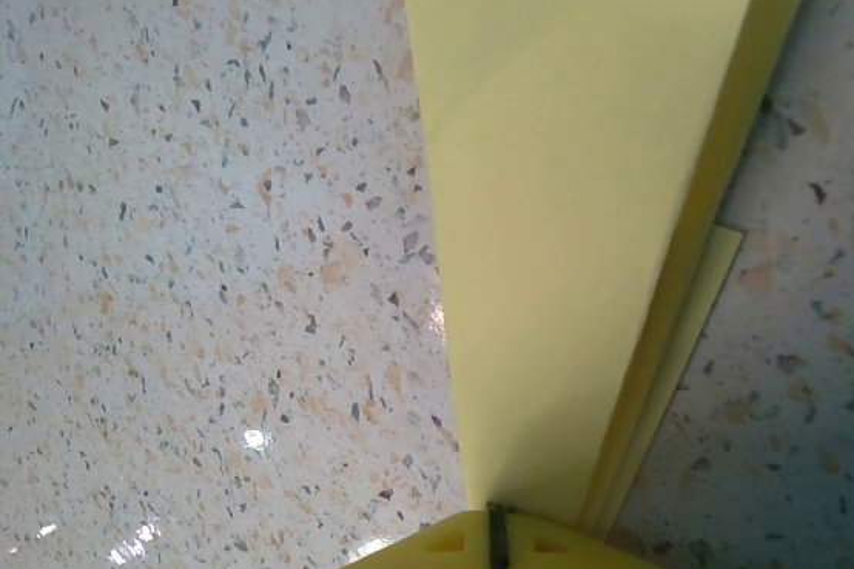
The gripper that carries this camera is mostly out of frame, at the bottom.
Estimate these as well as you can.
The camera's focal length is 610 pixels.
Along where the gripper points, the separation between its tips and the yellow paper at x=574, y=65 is 1 cm.
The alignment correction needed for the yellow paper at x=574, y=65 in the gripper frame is 1 cm right and 7 cm up.
